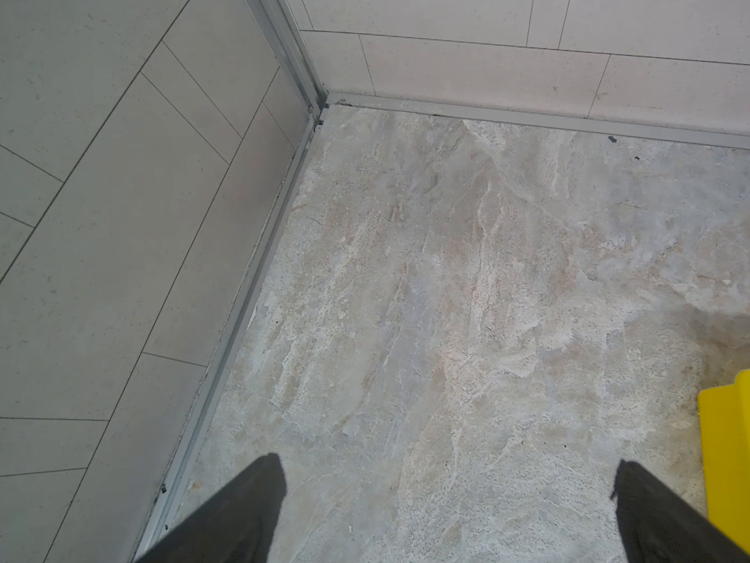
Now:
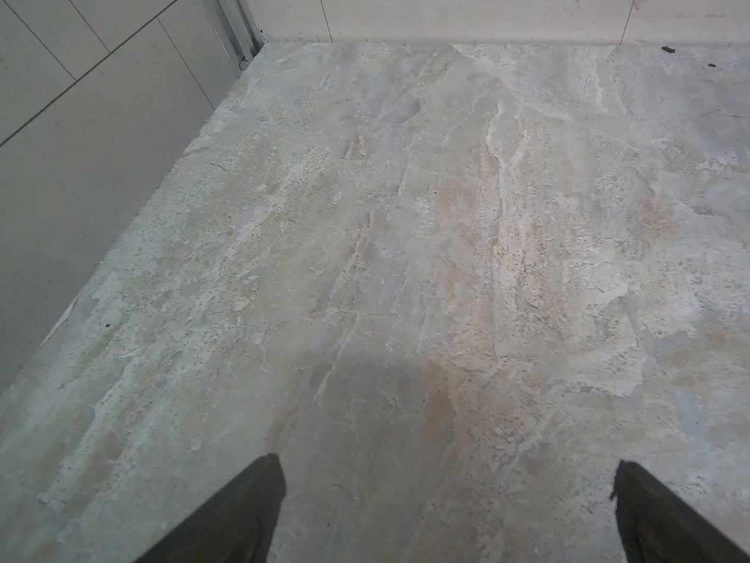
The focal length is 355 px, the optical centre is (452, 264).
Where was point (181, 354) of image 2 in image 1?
[316, 340]
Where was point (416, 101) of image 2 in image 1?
[435, 175]
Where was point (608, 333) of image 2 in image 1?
[523, 346]
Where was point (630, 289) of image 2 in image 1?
[539, 323]
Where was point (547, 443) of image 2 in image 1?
[485, 395]
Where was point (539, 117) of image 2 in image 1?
[512, 197]
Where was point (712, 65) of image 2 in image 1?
[637, 157]
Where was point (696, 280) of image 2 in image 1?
[575, 320]
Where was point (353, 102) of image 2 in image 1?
[394, 171]
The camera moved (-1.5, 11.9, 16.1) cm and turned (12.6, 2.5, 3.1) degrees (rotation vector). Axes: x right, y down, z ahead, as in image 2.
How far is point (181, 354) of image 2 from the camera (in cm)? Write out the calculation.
In image 1: (316, 340)
Lens distortion: small
Without the rotation = (316, 340) rotated by (-12.6, -2.5, -3.1) degrees = (293, 438)
Disparity in x = 293 − 181 = 112 px
Pixels from centre = 293 − 452 = -159 px
Depth = (focal length × move right − pixels from centre × move ahead) ÷ disparity = (355 × (-1.5) − (-159) × 16.1) ÷ 112 = (-532.5 − (-2559.9)) ÷ 112 = 2027.4 ÷ 112 = 18.1 cm
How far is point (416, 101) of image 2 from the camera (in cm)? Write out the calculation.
In image 1: (435, 175)
Lens distortion: small, but non-square pixels can throw off triangulation
Depth by eye ≈ 28.4 cm
